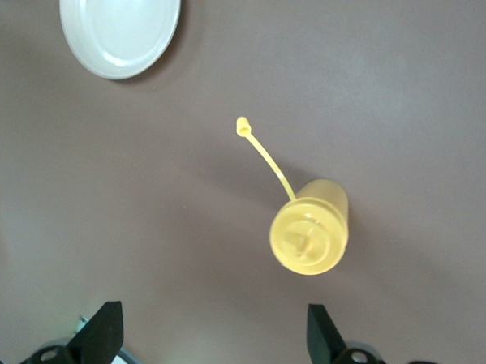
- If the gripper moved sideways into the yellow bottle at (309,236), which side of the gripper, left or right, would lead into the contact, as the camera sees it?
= right
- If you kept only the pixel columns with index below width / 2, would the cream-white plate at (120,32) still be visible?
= yes
